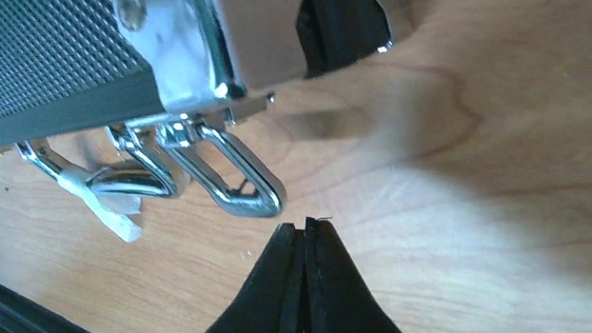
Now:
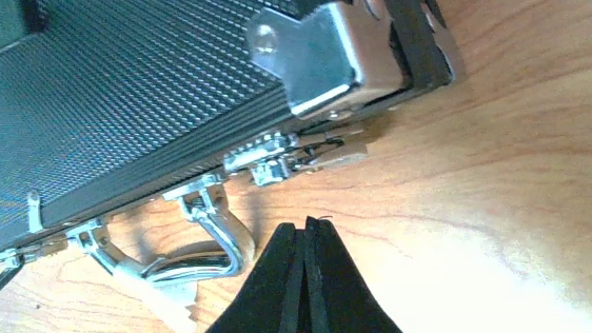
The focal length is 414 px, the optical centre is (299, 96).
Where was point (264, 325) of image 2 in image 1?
on the gripper
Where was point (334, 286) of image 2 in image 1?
on the gripper
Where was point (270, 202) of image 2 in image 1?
hidden
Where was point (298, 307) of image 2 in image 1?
on the gripper
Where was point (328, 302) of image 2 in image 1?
on the gripper
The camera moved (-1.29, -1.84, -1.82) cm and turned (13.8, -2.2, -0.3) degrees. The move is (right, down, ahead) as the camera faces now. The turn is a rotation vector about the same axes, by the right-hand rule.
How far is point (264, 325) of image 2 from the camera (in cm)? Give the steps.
In image 1: it moves with the camera, so can't triangulate
Estimated depth ≈ 5.2 cm
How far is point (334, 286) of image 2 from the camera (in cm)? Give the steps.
In image 1: it moves with the camera, so can't triangulate
Estimated depth ≈ 6.2 cm
